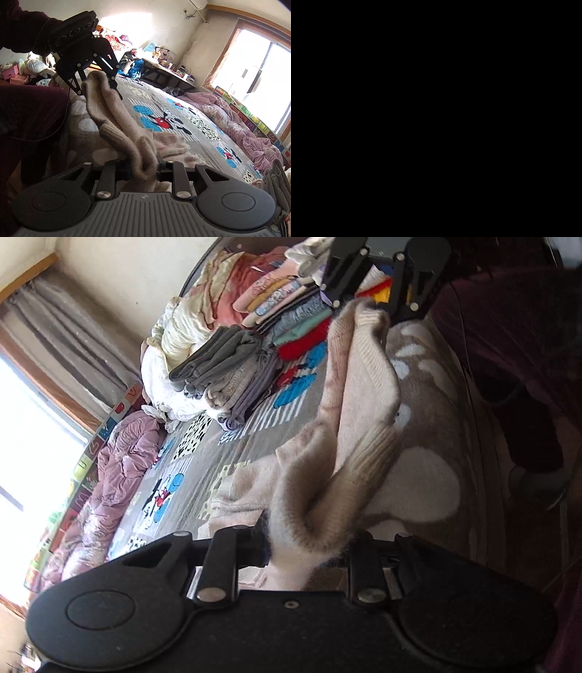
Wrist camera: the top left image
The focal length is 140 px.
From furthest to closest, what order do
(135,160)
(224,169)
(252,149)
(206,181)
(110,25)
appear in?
(110,25) → (252,149) → (224,169) → (135,160) → (206,181)

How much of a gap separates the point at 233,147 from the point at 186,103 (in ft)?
2.266

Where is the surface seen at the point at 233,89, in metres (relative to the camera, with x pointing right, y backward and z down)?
(1.363, -1.691, -0.502)

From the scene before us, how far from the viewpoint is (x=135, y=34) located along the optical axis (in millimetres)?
1706

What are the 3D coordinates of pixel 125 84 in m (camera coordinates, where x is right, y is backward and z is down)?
(-0.129, -0.916, -0.269)

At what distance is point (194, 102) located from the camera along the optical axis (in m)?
1.730

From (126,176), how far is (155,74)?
248.5 cm

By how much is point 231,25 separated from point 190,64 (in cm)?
116.5

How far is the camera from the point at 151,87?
1.259 meters

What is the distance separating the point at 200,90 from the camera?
205.7 cm

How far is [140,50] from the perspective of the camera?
1.604 meters

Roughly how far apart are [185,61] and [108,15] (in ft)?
5.326

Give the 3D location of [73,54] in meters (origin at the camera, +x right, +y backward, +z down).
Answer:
(-0.128, -0.198, -0.124)

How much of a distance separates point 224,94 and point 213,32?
125.9 cm

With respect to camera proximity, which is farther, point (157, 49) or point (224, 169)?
point (157, 49)

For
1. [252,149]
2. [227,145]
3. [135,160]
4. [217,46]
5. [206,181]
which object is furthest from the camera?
[217,46]

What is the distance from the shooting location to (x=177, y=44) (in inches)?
84.91

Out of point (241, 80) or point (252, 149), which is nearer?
point (252, 149)

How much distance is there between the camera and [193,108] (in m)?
1.462

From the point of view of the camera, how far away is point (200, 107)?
160.0cm

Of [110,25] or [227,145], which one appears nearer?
[227,145]

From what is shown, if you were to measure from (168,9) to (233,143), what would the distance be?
2173 mm

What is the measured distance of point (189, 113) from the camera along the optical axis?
1145 millimetres
